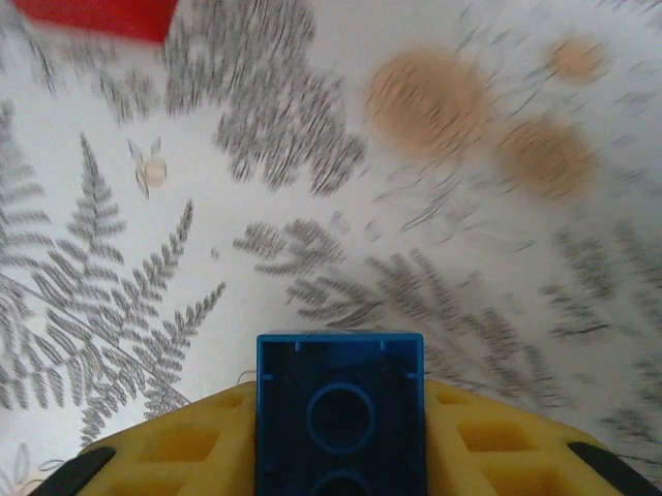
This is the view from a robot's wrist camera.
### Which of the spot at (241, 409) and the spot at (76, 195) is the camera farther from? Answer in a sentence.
The more distant is the spot at (76, 195).

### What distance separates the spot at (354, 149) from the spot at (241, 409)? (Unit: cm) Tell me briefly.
Somewhere around 8.6 centimetres.

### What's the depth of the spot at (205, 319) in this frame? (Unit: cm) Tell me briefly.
Around 12.1 centimetres.

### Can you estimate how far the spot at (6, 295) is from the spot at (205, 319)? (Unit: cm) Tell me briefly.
approx 6.2 centimetres

